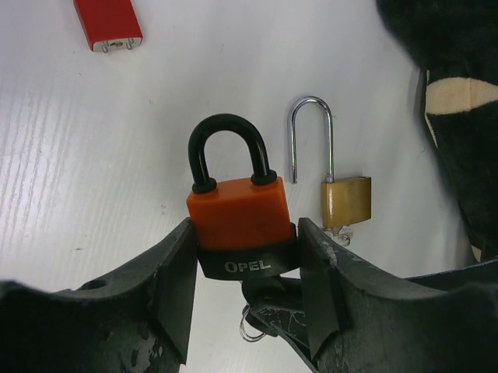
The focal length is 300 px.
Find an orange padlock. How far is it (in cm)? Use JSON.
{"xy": [239, 217], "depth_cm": 12.6}
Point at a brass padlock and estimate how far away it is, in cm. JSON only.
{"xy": [346, 197], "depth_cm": 29.8}
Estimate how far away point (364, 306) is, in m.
0.064
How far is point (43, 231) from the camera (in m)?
0.211
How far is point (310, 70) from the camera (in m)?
0.275
